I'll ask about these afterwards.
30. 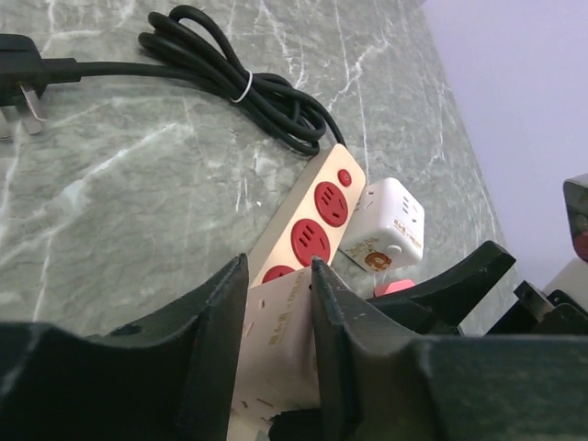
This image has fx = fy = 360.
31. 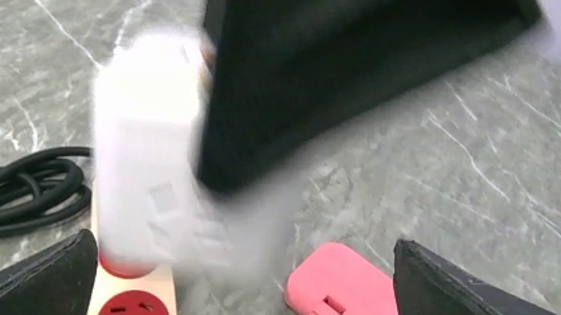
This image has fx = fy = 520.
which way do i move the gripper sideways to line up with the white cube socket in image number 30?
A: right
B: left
A
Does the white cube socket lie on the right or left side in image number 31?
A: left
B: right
A
